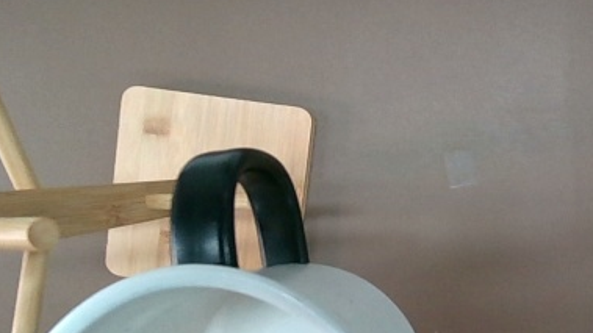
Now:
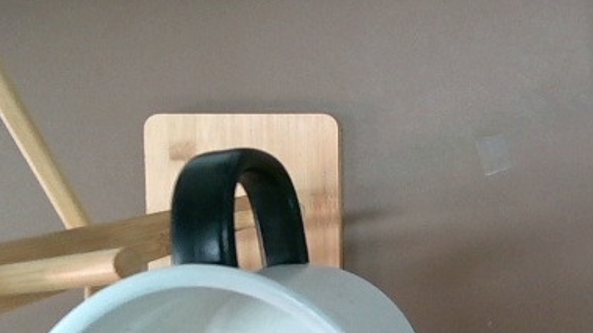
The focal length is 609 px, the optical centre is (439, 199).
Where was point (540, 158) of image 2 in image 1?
[505, 178]
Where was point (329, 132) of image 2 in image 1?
[302, 126]
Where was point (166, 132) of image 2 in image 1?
[143, 105]
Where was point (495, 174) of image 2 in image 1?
[459, 188]
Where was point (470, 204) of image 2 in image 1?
[431, 214]
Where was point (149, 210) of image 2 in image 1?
[115, 180]
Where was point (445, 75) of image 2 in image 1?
[423, 85]
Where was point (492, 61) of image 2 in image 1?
[470, 78]
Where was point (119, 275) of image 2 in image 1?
[33, 243]
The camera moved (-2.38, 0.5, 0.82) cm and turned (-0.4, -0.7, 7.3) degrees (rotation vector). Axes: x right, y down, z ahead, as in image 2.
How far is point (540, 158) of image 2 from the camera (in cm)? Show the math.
Match in image 1: (505, 178)
Lens distortion: small
Corrected for the turn = (505, 178) rotated by (0.4, 0.7, -7.3) degrees = (509, 165)
Shift in x = 509 − 540 = -31 px
Pixels from centre = 509 − 439 = 70 px
Depth = (focal length × move right − pixels from centre × move ahead) / shift = (609 × (-2.38) − 70 × 0.82) / (-31) = (-1449.42 − 57.4) / (-31) = -1506.82 / (-31) = 48.6 cm
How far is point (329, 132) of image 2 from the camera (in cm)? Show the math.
Match in image 1: (302, 126)
Lens distortion: small
Corrected for the turn = (302, 126) rotated by (0.4, 0.7, -7.3) degrees = (301, 139)
Shift in x = 301 − 329 = -28 px
Pixels from centre = 301 − 439 = -138 px
Depth = (focal length × move right − pixels from centre × move ahead) / shift = (609 × (-2.38) − (-138) × 0.82) / (-28) = (-1449.42 − (-113.16)) / (-28) = -1336.26 / (-28) = 47.7 cm
